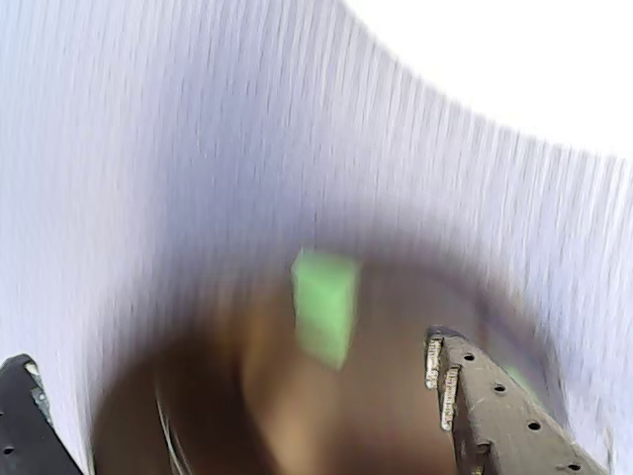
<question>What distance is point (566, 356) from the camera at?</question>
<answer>21.1 cm</answer>
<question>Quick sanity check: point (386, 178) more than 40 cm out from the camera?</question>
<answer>No</answer>
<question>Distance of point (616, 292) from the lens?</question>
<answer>20.0 cm</answer>
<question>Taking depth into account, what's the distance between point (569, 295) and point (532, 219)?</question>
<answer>3.6 cm</answer>
